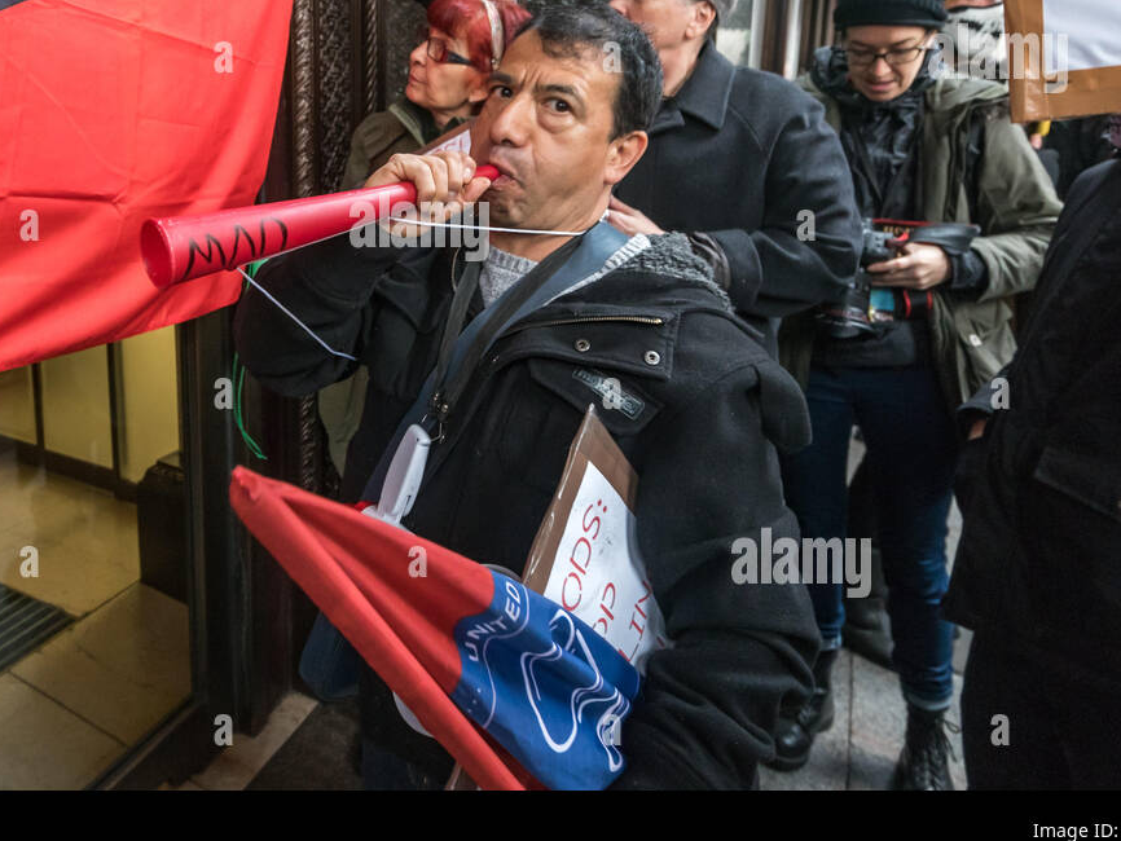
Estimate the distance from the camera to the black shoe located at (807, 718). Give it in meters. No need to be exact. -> 1.83
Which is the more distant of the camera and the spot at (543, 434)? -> camera
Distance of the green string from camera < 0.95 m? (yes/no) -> No.
